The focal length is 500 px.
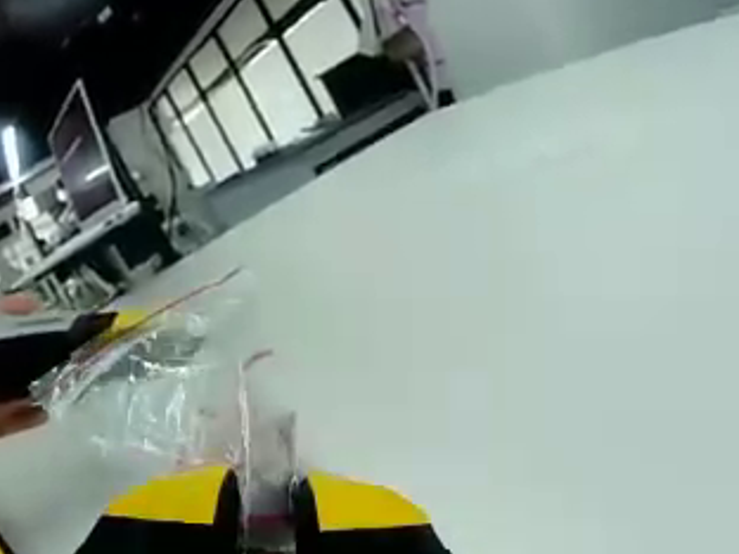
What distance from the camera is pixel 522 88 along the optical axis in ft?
3.035

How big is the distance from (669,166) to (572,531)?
0.857 feet

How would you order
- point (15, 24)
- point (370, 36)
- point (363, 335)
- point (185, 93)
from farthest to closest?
1. point (185, 93)
2. point (370, 36)
3. point (15, 24)
4. point (363, 335)

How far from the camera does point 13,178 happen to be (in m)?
4.713

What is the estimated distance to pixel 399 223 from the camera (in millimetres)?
466

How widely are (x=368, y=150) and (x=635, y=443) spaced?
41.62 inches

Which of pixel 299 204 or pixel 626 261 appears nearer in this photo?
pixel 626 261

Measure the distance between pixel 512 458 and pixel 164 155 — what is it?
19.329ft

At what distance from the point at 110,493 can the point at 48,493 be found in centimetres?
6.1

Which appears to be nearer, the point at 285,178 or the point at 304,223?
the point at 304,223

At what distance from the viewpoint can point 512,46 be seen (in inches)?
93.01

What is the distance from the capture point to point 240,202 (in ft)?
10.107

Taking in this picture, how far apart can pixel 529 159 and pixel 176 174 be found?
219.33 inches

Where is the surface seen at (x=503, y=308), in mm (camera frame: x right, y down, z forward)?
(67, 16, 241)

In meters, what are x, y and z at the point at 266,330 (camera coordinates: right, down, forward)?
(-0.075, 0.040, 0.361)

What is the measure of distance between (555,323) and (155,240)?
90.3 centimetres

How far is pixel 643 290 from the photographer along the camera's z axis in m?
0.194

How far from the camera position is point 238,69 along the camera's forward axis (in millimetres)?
4683

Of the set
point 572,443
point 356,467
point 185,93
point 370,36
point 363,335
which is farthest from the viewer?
point 185,93

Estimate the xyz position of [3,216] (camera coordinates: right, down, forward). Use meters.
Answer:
(-4.281, -0.675, 4.728)

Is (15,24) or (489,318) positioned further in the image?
(15,24)

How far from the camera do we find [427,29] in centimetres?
257.9

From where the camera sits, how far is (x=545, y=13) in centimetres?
214.1
